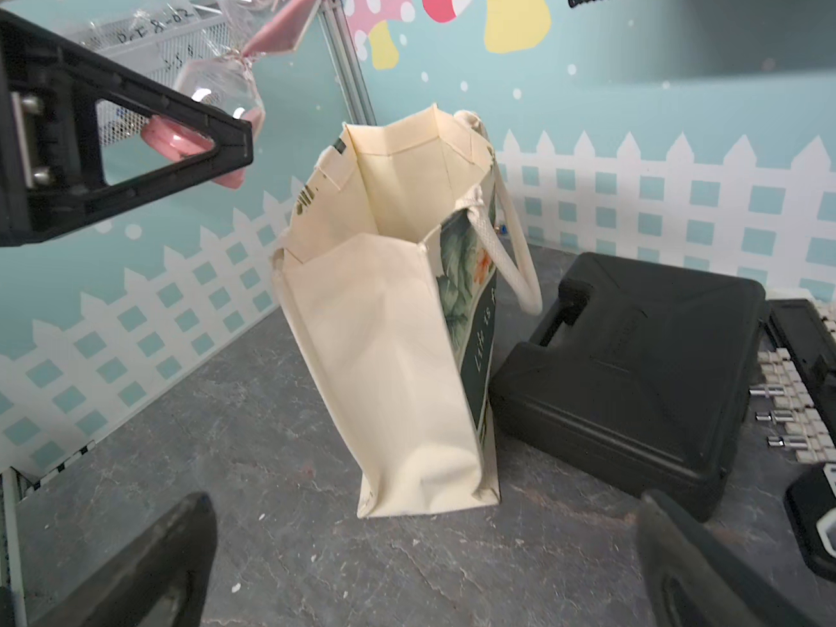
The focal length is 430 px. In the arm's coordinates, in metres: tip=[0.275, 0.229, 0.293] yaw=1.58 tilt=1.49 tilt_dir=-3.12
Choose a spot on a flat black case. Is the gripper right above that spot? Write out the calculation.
Flat black case: at (634, 367)
Spot straight below the gripper: below the picture
Gap right in the picture ≈ 0.137 m
Gap up in the picture ≈ 0.235 m
Picture right, in the arm's axes = (cos(yaw), sin(yaw)) = (cos(1.58), sin(1.58)) = (-0.009, 1.000)
Picture up, in the arm's axes = (-sin(yaw), cos(yaw)) = (-1.000, -0.009)
Move = gap right × picture right + gap up × picture up = 0.137 × (-0.009, 1.000) + 0.235 × (-1.000, -0.009) = (-0.236, 0.135) m
Goal = tip + move = (0.275, 0.229) + (-0.236, 0.135) = (0.039, 0.364) m
Length of the move = √((-0.236)² + 0.135²) = 0.272 m
Lined up (within 0.02 m)? 0.272 ≥ 0.02, so no
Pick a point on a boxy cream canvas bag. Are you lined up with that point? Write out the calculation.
Boxy cream canvas bag: at (388, 342)
Spot straight below the gripper: below the picture
Gap right in the picture ≈ -0.056 m
Gap up in the picture ≈ 0.197 m
Picture right, in the arm's axes = (cos(yaw), sin(yaw)) = (cos(1.58), sin(1.58)) = (-0.009, 1.000)
Picture up, in the arm's axes = (-sin(yaw), cos(yaw)) = (-1.000, -0.009)
Move = gap right × picture right + gap up × picture up = -0.056 × (-0.009, 1.000) + 0.197 × (-1.000, -0.009) = (-0.196, -0.058) m
Goal = tip + move = (0.275, 0.229) + (-0.196, -0.058) = (0.079, 0.171) m
Length of the move = √((-0.196)² + (-0.058)²) = 0.204 m
Lined up (within 0.02 m)? 0.204 ≥ 0.02, so no
